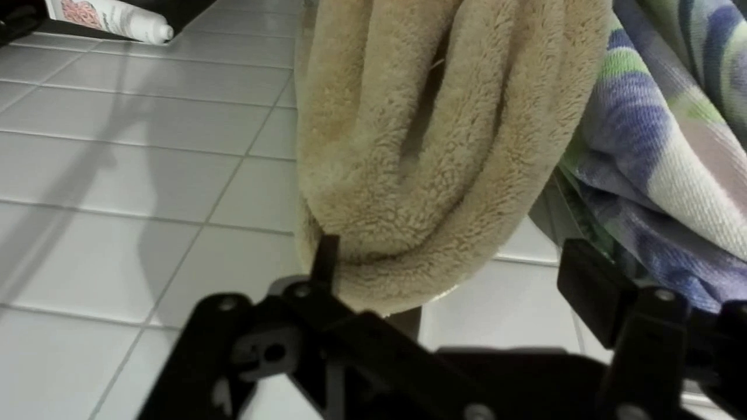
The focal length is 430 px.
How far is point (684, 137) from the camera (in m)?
0.200
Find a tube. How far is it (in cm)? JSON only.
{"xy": [112, 16], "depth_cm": 43.2}
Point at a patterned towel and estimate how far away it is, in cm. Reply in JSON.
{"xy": [655, 161], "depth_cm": 19.5}
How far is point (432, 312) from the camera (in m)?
0.237
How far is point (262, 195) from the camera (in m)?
0.301
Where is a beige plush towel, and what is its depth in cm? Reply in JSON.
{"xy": [434, 135], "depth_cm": 17.9}
